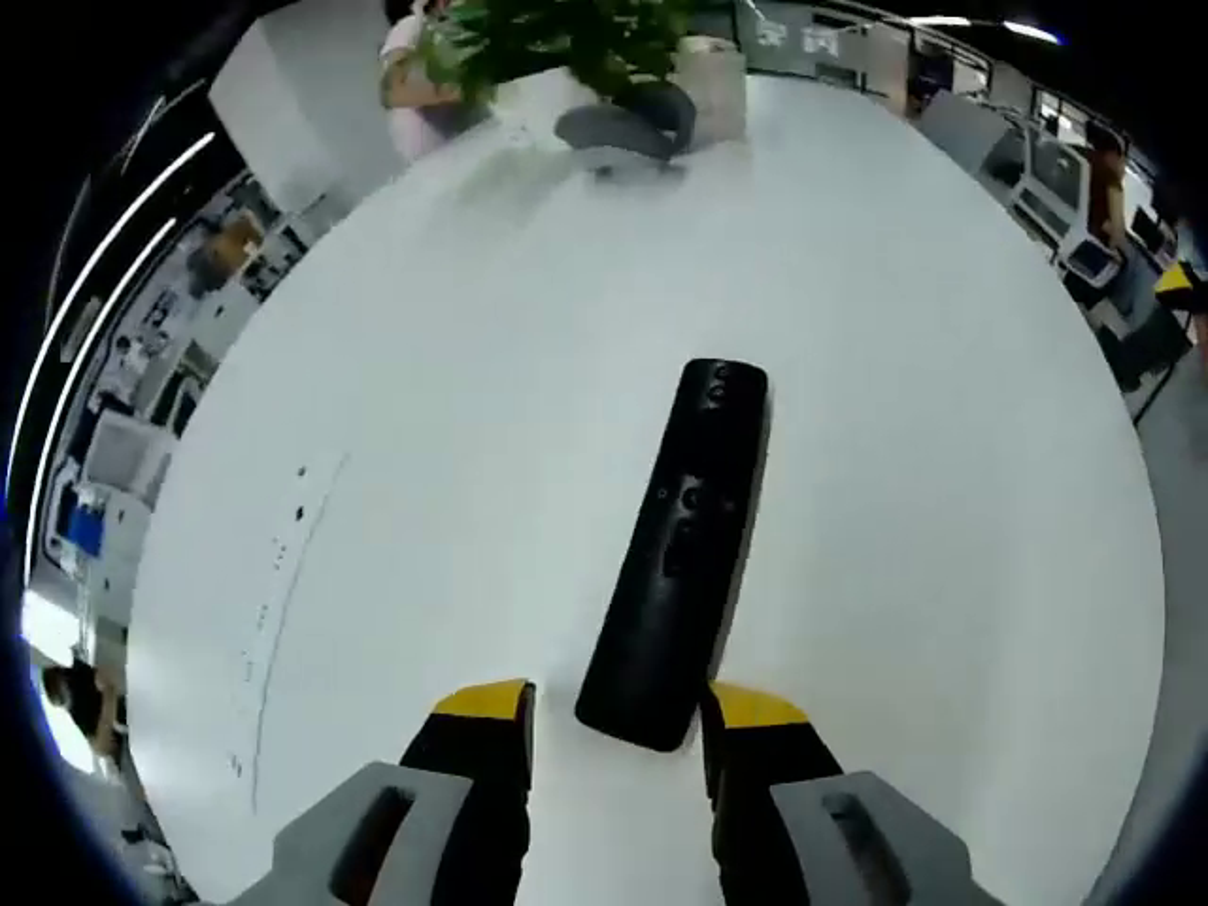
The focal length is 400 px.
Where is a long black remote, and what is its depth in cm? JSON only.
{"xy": [648, 671], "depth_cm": 11.8}
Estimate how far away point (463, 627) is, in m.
0.15
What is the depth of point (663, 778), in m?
0.12
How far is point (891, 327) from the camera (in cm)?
18.2
